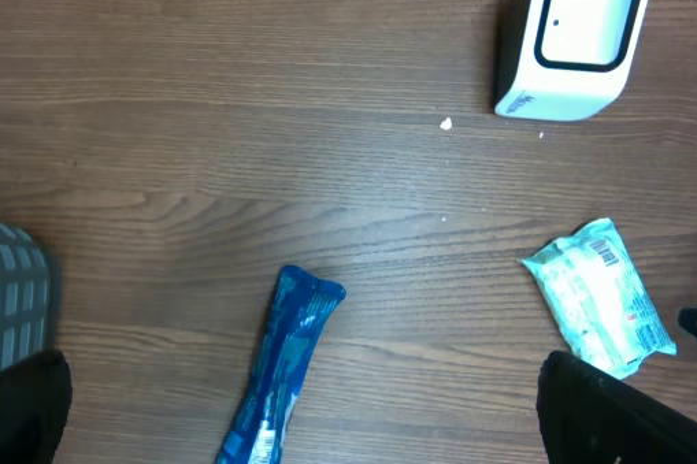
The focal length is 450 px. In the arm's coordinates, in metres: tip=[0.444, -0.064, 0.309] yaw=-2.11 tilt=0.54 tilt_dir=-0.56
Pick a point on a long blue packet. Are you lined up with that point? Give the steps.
Long blue packet: at (310, 297)
Spot straight below the gripper: (292, 287)
Gap right in the picture ≈ 0.015 m
Gap up in the picture ≈ -0.007 m
Picture right, in the arm's axes = (cos(yaw), sin(yaw)) = (cos(-2.11), sin(-2.11)) = (-0.513, -0.858)
Picture up, in the arm's axes = (-sin(yaw), cos(yaw)) = (0.858, -0.513)
Move = gap right · picture right + gap up · picture up = 0.015 · (-0.513, -0.858) + (-0.007) · (0.858, -0.513) = (-0.014, -0.009) m
New position = tip + move = (0.444, -0.064) + (-0.014, -0.009) = (0.430, -0.073) m
Distance to move = √((-0.014)² + (-0.009)²) = 0.017 m
Lined up (within 0.02 m)? 0.017 < 0.02, so yes
